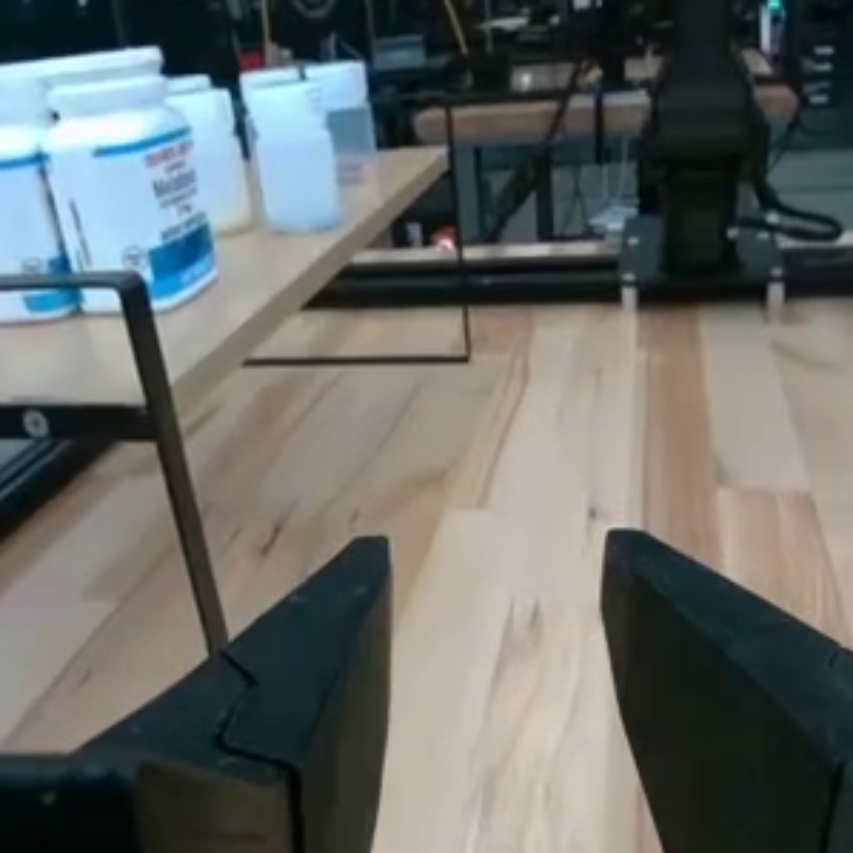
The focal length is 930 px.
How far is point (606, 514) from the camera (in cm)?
44.4
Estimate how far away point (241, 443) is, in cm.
55.9
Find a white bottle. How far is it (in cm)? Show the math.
Position in the image: (118, 144)
Edges: (59, 209), (199, 181)
Size in pixels = sqrt((199 - 59)**2 + (209 - 181)**2) = 143 px
Real size ~ 4.6 cm
Distance = focal length * real size / size in pixels = 930 * 4.6 / 143 = 29.9 cm
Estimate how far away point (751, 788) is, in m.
0.07
